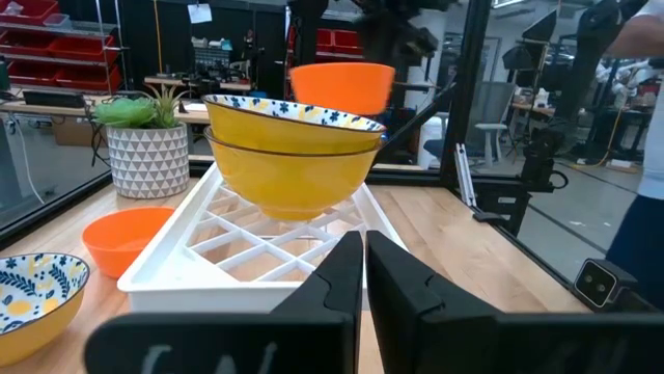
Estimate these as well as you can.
**Question:** Sideways move to line up with the orange bowl @ [118, 234], please. Round it.
**Answer:** Left 29 centimetres

**Question:** Say whether the patterned bowl @ [333, 135] is left of the gripper.
**Answer:** Yes

**Question:** how far is the orange bowl @ [118, 234] in front of gripper along the direction its pointing
Round it.
**Answer:** Around 29 centimetres

